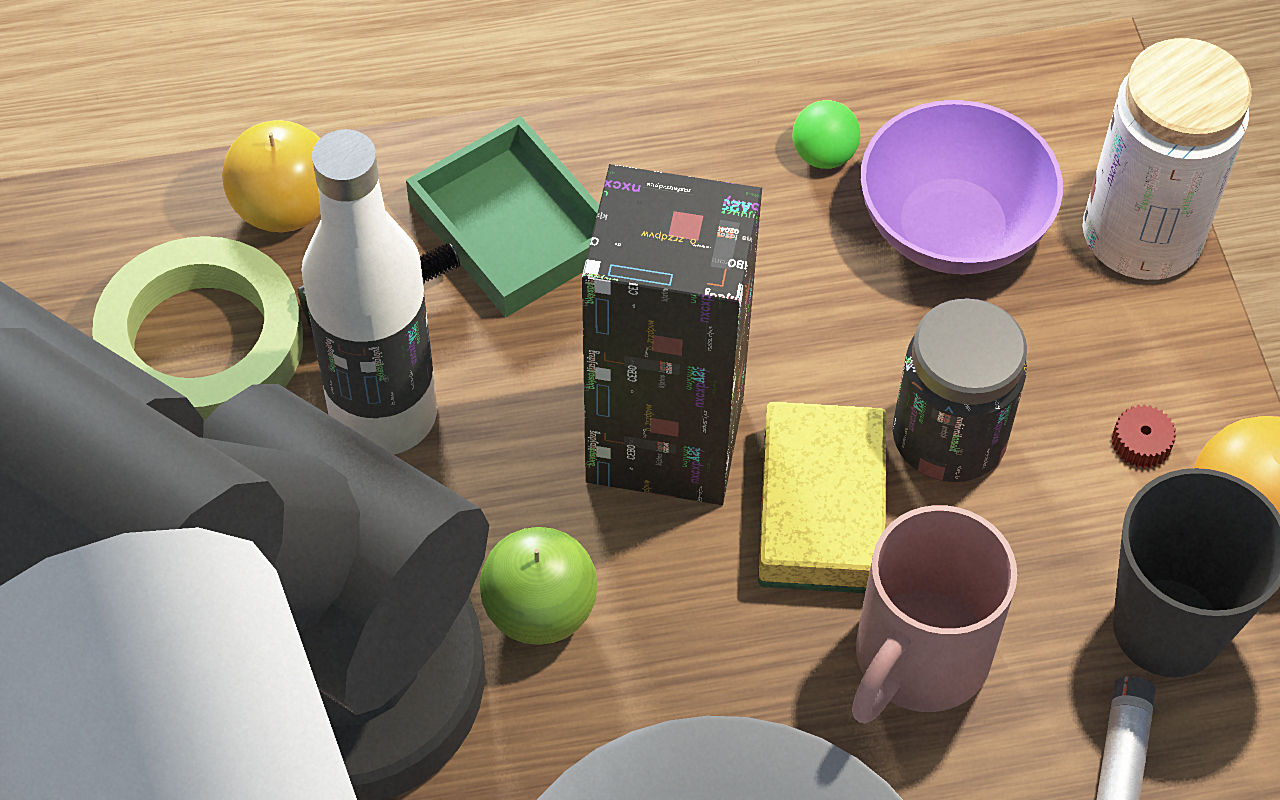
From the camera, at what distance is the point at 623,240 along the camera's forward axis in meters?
1.156

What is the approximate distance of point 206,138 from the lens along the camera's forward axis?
2394 mm

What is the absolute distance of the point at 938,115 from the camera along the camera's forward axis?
140.3 centimetres

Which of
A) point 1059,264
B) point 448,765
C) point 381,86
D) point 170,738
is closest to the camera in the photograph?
point 170,738

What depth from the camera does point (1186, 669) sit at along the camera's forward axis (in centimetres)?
124.5

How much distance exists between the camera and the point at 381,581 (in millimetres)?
1059

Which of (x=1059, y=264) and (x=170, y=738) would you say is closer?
(x=170, y=738)

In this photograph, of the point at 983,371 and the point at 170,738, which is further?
the point at 983,371

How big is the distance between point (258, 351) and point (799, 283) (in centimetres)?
30.9

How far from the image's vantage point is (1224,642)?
121.7 centimetres

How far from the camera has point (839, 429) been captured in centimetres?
130.0

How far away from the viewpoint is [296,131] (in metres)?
1.369

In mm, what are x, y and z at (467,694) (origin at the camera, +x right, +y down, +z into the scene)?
(-86, 148, 1211)

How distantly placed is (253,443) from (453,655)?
0.187m

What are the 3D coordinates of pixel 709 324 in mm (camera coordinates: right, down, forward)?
(33, -36, 1160)

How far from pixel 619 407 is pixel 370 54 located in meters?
1.290

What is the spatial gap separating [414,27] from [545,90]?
0.518ft
